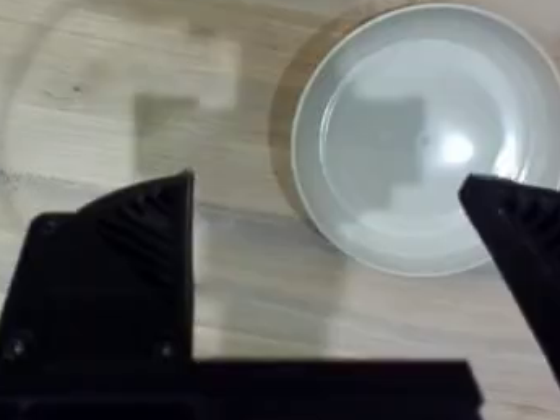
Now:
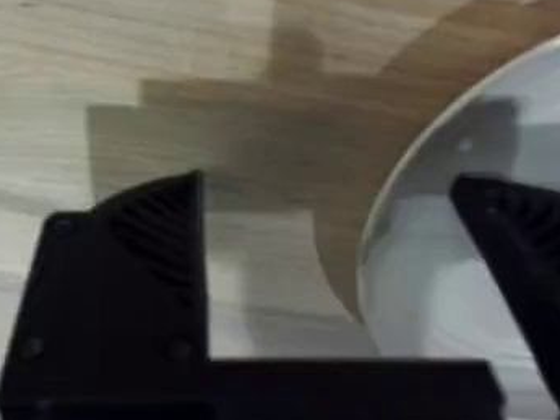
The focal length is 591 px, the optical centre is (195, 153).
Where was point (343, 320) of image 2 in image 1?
[291, 219]
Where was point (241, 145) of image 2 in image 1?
[229, 99]
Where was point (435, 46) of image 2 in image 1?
[324, 45]
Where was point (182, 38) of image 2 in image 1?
[200, 40]
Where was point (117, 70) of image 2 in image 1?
[166, 56]
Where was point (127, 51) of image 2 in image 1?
[172, 46]
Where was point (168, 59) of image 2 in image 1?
[192, 51]
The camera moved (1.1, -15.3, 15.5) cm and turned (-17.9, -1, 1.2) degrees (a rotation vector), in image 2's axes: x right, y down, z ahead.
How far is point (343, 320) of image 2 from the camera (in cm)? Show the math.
In image 1: (291, 219)
Lens distortion: small
Corrected for the turn = (291, 219) rotated by (17.9, 1, -1.2) degrees = (303, 30)
Shift in y = 30 - 320 = -290 px
Pixels from centre = 30 - 153 = -123 px
Depth = (focal length * move down - pixels from centre * move ahead) / shift = (591 * (-15.3) - (-123) * 15.5) / (-290) = (-9042.3 - (-1906.5)) / (-290) = -7135.8 / (-290) = 24.6 cm
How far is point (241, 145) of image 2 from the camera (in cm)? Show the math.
In image 1: (229, 99)
Lens distortion: small
Corrected for the turn = (229, 99) rotated by (17.9, 1, -1.2) degrees = (239, -100)
Shift in y = -100 - 145 = -245 px
Pixels from centre = -100 - 153 = -253 px
Depth = (focal length * move down - pixels from centre * move ahead) / shift = (591 * (-15.3) - (-253) * 15.5) / (-245) = (-9042.3 - (-3921.5)) / (-245) = -5120.8 / (-245) = 20.9 cm
